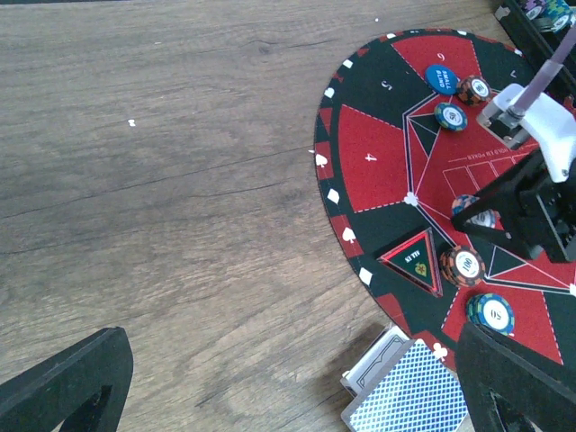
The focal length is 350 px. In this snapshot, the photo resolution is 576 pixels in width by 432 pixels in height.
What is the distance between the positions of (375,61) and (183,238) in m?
0.327

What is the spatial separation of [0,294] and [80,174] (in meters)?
0.110

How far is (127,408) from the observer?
0.816ft

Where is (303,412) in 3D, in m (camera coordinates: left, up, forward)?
(-0.009, -0.151, 0.274)

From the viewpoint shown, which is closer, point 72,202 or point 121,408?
point 121,408

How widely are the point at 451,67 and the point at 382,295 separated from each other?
13.53 inches

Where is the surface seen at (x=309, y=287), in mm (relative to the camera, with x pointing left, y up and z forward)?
(-16, -61, 314)

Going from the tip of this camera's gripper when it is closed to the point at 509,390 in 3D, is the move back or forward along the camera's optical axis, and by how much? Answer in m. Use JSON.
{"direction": "back", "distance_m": 0.021}

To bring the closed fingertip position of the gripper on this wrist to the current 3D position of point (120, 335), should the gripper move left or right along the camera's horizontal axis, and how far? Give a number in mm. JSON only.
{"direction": "left", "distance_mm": 44}

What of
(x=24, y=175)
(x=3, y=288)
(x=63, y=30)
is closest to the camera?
(x=3, y=288)

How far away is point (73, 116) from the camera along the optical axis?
32.3cm

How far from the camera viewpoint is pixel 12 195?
0.932 ft

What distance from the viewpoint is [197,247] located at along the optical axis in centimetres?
30.4

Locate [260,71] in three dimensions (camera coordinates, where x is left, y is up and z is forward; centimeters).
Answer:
(3.5, 16.7, 39.7)

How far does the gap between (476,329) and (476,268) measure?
0.292 m

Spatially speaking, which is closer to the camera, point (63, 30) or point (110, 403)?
point (110, 403)

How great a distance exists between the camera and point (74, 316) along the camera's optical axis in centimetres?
26.2

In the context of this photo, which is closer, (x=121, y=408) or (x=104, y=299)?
(x=121, y=408)

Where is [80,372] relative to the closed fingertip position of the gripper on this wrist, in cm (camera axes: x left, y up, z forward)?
(4.4, 0.3, -2.3)

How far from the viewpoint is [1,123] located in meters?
0.304

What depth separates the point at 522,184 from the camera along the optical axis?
273mm

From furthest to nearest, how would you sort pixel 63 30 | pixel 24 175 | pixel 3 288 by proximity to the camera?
1. pixel 63 30
2. pixel 24 175
3. pixel 3 288

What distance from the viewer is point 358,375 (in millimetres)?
276

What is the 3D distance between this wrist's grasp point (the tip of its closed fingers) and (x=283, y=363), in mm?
206

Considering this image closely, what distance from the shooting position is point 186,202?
1.043 feet

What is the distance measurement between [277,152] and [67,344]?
243mm

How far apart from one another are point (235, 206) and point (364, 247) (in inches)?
5.08
